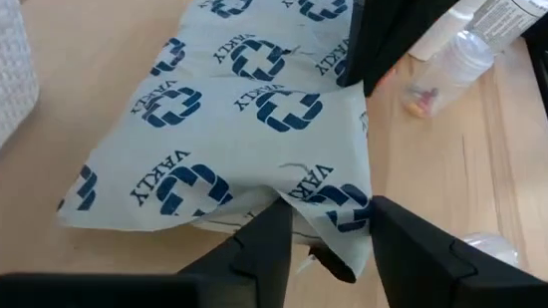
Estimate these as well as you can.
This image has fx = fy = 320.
Q1. Does the printed packet @ (258, 114) or point (533, 36) sit farther from the camera?
A1. Point (533, 36).

Q2. What depth does the camera see point (56, 20) at?
A2. Approximately 19.5 cm.

Q3. Give me the range from the camera to point (521, 175).
A3. Approximately 26.7 cm.

Q4. How far from the camera would you say point (461, 175) is?
A4. Approximately 24.3 cm.

